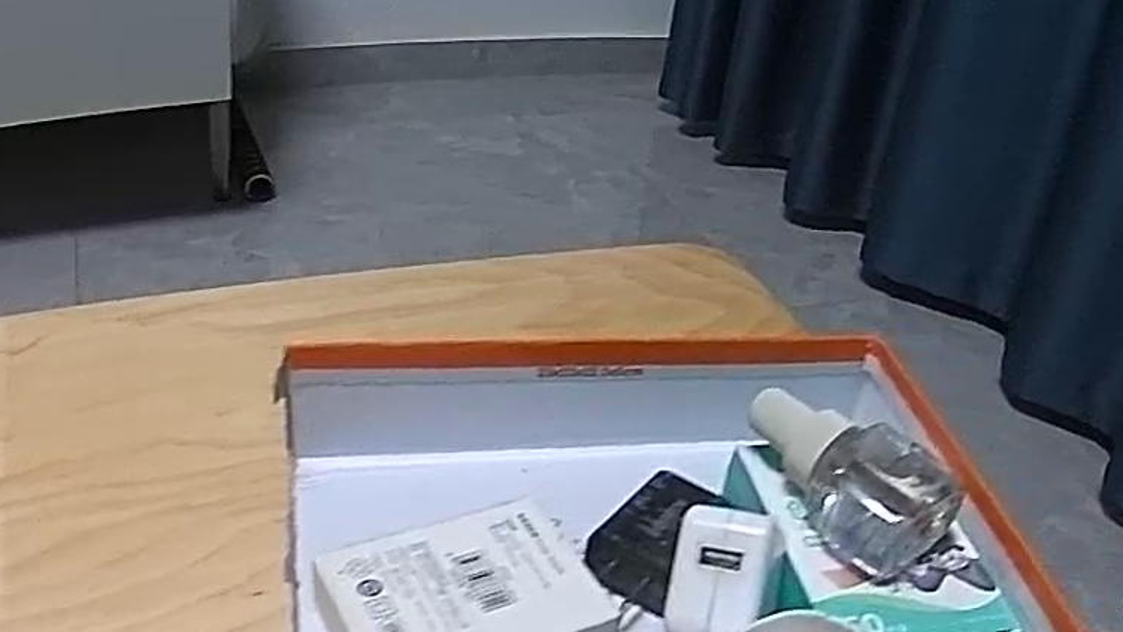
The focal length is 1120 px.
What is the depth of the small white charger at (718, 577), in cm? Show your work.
True size ≈ 2.8 cm
Opposite edges: (672, 568), (767, 588)
Size in the image = sqrt((767 - 672)^2 + (588 - 568)^2) = 97 px
Depth = focal length * true size / size in the image = 1120 * 2.8 / 97 = 32.3 cm
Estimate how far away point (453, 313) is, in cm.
48.9
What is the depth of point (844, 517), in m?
0.335
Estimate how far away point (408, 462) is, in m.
0.400
